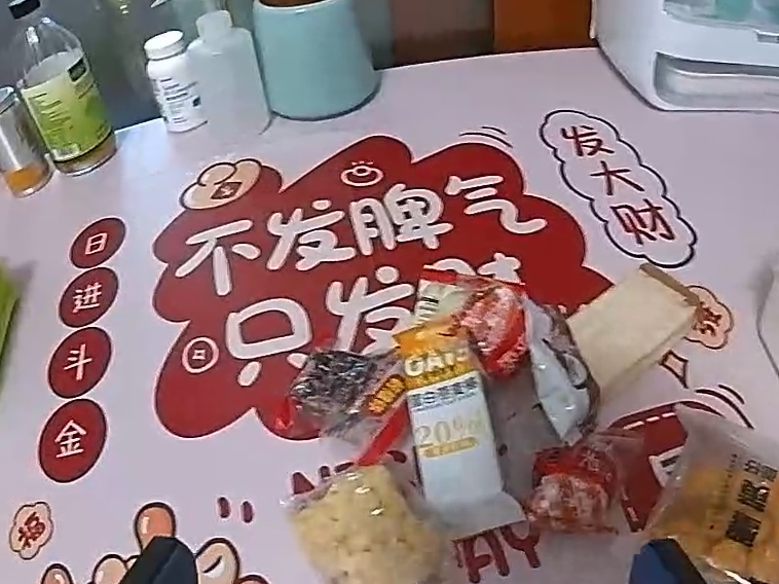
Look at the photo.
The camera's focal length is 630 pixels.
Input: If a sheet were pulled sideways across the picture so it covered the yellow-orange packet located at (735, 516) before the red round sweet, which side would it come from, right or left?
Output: right
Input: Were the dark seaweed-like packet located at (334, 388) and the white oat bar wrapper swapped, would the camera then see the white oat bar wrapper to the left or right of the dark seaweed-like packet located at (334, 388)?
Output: left
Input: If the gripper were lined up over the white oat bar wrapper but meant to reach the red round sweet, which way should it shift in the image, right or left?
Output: right
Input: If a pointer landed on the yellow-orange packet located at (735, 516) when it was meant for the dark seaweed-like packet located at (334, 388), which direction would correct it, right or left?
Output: left
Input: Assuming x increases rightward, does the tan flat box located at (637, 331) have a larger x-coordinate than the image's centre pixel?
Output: yes
